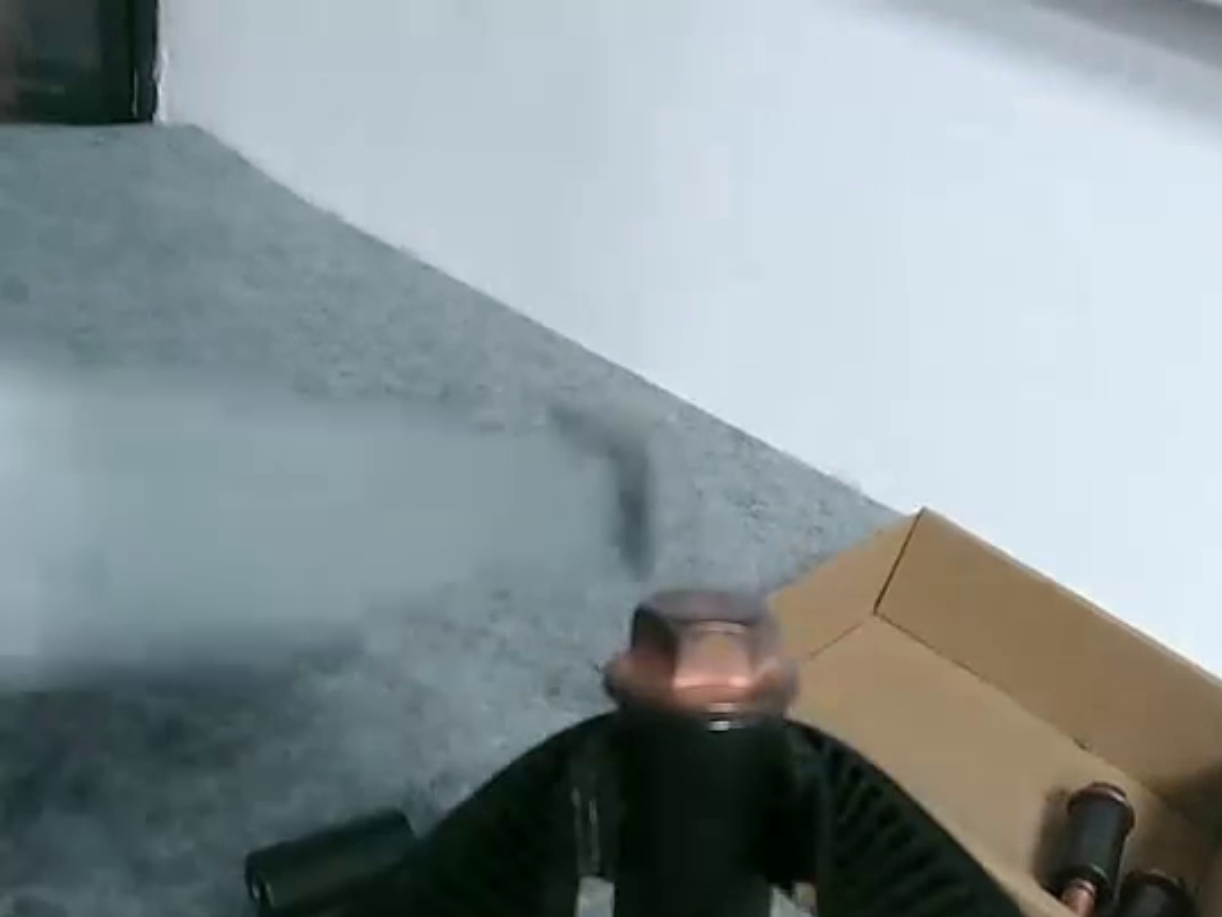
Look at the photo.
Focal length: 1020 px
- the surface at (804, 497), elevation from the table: 0.0 cm
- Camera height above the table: 21.2 cm
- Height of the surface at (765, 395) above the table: 2.2 cm
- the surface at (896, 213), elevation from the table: 12.8 cm
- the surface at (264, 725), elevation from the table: 0.0 cm
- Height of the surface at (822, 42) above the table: 18.0 cm
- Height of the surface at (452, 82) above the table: 9.9 cm
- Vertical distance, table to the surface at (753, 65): 16.2 cm
